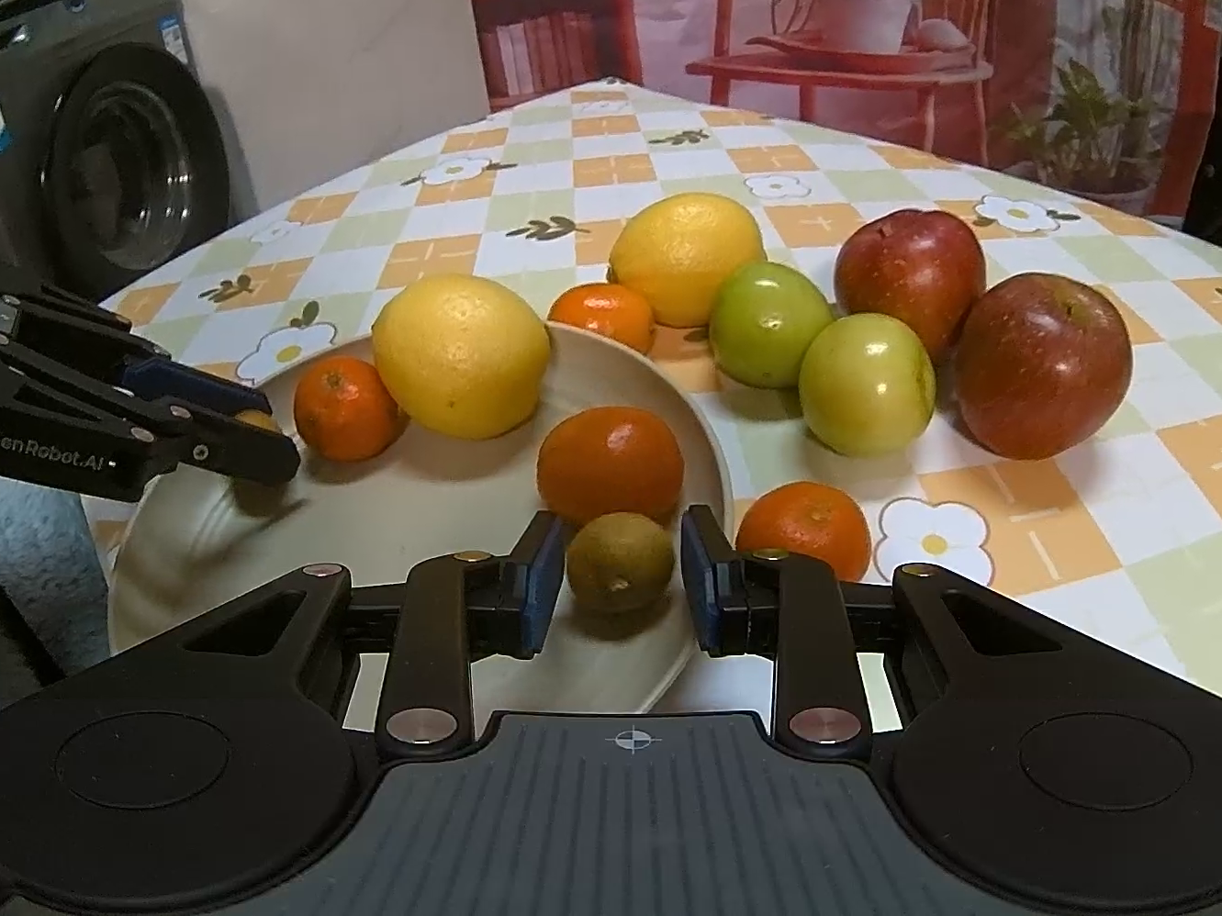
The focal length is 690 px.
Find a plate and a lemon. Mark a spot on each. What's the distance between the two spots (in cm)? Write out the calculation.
Plate: pixel (205, 541), depth ≈ 20.3 cm
Lemon: pixel (460, 350), depth ≈ 21.3 cm
Gap in the image plane ≈ 11.6 cm
Depth gap = 21.3 - 20.3 = 1.0 cm
Distance = sqrt(gap in the image plane^2 + depth gap^2) = sqrt(11.6^2 + 1.0^2) = 11.6 cm
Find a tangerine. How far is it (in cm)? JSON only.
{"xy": [817, 519], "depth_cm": 16.7}
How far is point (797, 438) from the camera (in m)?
0.234
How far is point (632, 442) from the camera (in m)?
0.191
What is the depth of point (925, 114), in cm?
89.4
